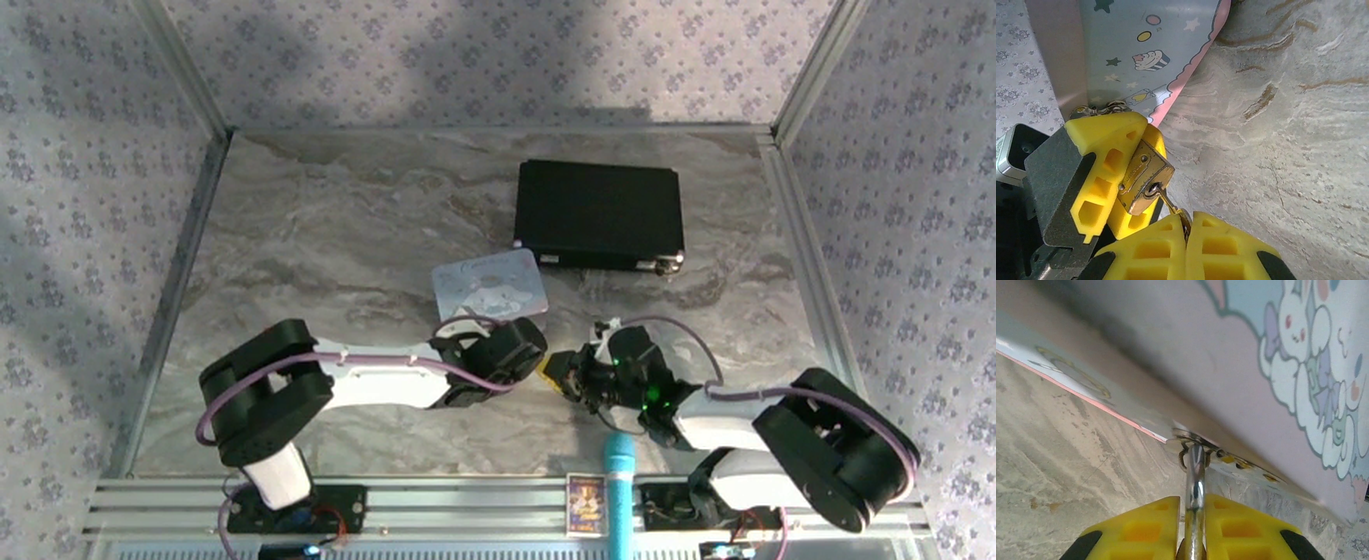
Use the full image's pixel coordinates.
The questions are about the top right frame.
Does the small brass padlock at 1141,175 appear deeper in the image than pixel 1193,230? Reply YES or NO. YES
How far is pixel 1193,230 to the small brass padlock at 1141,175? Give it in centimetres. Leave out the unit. 4.2
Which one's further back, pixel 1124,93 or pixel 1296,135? pixel 1124,93
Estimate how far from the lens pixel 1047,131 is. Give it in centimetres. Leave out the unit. 66.6
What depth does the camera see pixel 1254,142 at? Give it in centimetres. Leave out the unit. 11.1
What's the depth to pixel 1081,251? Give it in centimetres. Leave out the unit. 9.7
